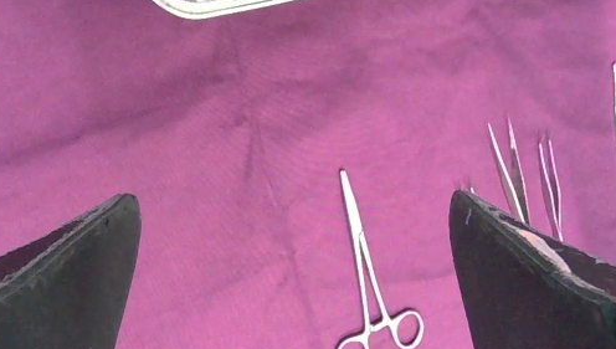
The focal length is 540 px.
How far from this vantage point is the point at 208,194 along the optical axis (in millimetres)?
300

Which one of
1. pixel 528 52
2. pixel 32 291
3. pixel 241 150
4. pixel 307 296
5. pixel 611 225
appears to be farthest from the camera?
pixel 611 225

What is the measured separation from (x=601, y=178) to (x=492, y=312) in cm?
36.0

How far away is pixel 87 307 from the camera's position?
112mm

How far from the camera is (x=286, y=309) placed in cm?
33.6

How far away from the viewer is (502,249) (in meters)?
0.111

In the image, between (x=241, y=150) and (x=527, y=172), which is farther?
(x=527, y=172)

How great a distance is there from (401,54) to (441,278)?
159mm

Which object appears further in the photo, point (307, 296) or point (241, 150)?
point (307, 296)

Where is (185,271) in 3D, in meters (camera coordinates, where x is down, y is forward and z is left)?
(0.054, 0.304, 0.069)

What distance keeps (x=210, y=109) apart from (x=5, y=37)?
0.104 meters

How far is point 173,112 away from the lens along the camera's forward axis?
0.923 feet

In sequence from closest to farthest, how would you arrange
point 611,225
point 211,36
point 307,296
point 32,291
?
point 32,291 → point 211,36 → point 307,296 → point 611,225

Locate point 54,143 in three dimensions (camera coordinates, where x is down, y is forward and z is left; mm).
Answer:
(-15, 262, 126)

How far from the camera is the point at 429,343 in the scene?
1.274ft

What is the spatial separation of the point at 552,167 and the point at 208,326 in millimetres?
268

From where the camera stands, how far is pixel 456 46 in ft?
1.126

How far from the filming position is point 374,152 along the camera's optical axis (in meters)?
0.336

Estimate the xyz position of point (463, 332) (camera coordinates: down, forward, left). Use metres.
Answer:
(0.114, 0.400, -0.113)

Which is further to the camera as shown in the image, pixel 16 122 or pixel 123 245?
pixel 16 122

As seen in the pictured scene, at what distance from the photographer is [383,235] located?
0.353 meters

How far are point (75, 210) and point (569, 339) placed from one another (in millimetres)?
247
